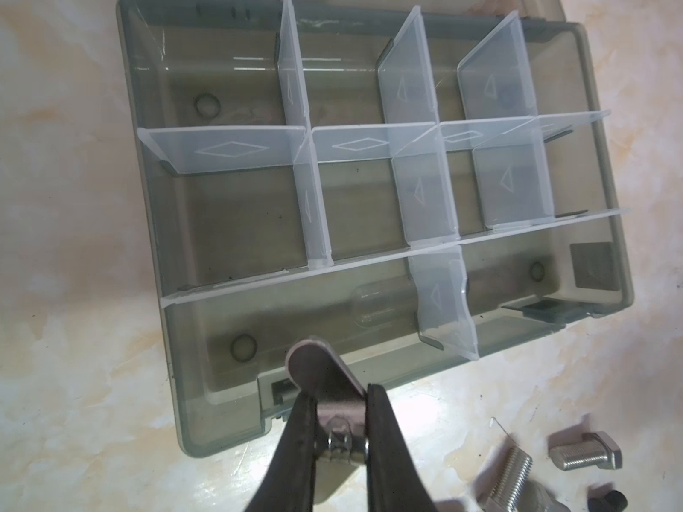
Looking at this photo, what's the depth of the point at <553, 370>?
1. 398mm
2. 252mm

2

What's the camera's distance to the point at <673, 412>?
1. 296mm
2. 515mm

1

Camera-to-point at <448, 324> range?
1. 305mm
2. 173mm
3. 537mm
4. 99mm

2

